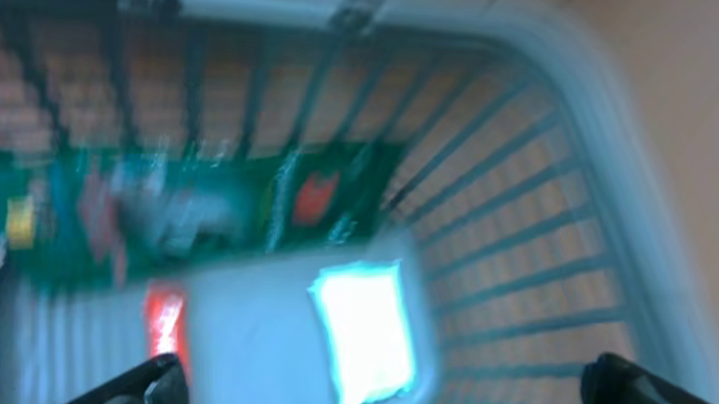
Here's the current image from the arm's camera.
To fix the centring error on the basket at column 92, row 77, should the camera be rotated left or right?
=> left
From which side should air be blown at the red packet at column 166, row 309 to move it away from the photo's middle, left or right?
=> right
